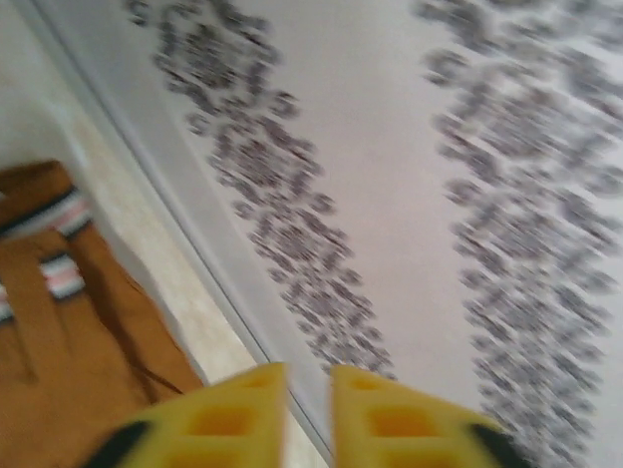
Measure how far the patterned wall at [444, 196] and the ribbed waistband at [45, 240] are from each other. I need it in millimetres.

Roughly 173 millimetres

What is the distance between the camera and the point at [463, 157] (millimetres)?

Roughly 176 millimetres

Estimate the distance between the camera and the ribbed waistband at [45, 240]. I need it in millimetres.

Roughly 146 millimetres

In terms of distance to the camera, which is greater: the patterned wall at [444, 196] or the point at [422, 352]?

The point at [422, 352]

